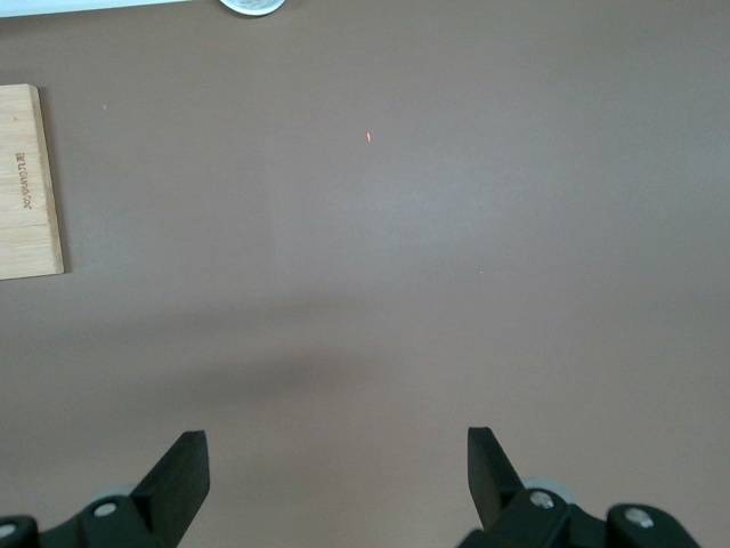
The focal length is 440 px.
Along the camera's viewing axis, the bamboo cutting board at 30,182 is twenty-one inches out.
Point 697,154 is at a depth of twenty-three inches.
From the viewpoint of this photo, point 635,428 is twenty-three inches away.
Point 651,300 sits twenty-three inches from the camera.
